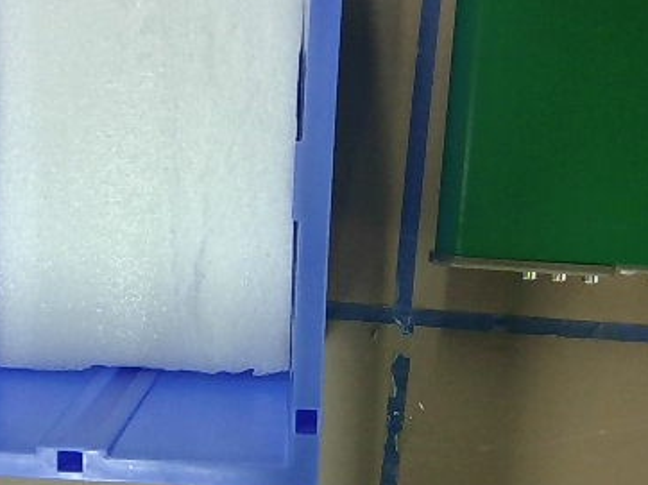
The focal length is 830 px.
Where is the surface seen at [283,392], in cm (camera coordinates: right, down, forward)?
(-2.0, 7.6, 41.4)

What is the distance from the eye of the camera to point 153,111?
414 millimetres

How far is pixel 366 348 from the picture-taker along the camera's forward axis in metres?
0.464

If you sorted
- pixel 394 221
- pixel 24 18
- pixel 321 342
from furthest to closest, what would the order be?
1. pixel 394 221
2. pixel 24 18
3. pixel 321 342

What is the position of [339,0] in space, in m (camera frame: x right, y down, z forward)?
(0.005, -0.088, 0.310)

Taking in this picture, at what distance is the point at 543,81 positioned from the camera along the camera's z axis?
1.251 feet

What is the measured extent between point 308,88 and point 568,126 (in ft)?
0.439

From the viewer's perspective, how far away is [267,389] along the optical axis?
0.417 m

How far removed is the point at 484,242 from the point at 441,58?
116 millimetres

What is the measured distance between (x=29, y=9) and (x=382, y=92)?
18.6 cm

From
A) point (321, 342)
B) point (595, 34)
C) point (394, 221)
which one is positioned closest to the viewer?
point (321, 342)

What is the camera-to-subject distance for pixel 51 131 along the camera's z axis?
41.3cm

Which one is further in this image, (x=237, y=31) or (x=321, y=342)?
(x=237, y=31)

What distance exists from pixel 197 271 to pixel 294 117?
0.092m

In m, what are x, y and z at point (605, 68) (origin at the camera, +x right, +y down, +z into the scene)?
(0.123, -0.076, 0.382)

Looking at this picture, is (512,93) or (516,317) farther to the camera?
(516,317)

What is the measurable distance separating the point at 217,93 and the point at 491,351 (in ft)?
0.672

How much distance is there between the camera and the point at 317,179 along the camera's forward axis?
316mm

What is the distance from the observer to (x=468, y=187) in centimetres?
38.4

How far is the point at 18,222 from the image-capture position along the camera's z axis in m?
0.415

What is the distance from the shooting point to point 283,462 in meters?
0.334

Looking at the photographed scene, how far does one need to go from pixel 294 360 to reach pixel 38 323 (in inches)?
6.56

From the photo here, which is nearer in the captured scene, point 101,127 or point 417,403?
point 101,127
